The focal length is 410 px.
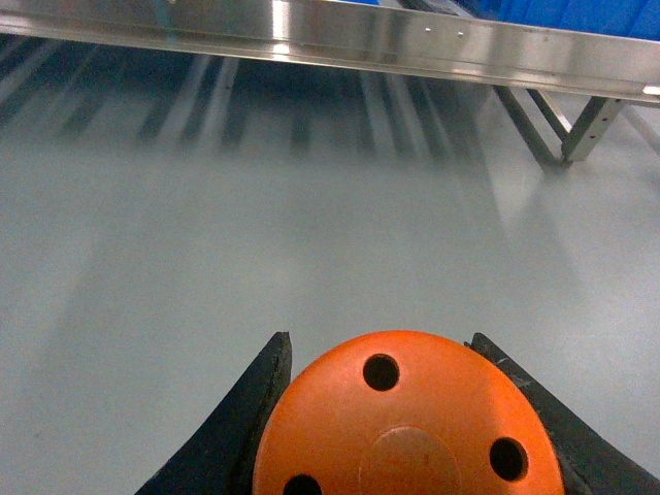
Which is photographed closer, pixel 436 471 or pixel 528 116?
pixel 436 471

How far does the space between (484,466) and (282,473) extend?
0.034 metres

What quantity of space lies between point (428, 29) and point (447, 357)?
2.488 ft

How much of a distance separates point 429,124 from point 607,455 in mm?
1219

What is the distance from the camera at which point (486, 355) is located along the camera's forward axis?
0.255 feet

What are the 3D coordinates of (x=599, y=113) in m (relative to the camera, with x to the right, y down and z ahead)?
(0.640, -0.346, 0.997)

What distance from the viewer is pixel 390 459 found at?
0.197 ft

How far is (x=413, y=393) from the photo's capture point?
0.212ft

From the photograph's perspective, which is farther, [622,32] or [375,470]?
[622,32]

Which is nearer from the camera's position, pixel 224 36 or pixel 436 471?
pixel 436 471

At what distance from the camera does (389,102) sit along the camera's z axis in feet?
4.082

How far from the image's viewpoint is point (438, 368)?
0.220 ft

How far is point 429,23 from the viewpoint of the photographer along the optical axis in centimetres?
69.0

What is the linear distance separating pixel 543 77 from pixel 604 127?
0.380 m

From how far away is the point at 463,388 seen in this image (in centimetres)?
7.2

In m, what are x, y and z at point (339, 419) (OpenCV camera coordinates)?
(0.001, 0.025, 0.063)

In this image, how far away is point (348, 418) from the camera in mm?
63
